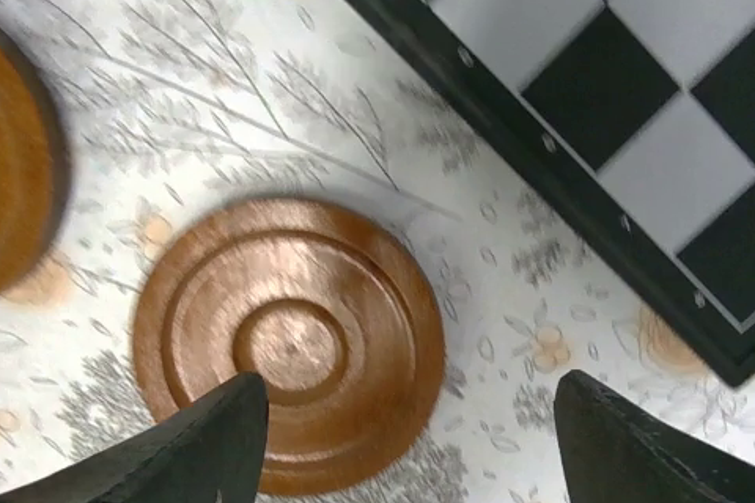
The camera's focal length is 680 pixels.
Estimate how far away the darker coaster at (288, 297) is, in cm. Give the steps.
Physical size ≈ 10.8 cm
Edges: (165, 254), (422, 427)
Size in the image = √((422 − 165)² + (427 − 254)²) = 310 px
Depth = focal length × physical size / size in the image = 680 × 10.8 / 310 = 23.7 cm
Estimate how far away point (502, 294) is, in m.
0.240
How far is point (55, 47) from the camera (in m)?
0.218
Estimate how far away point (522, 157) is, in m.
0.206
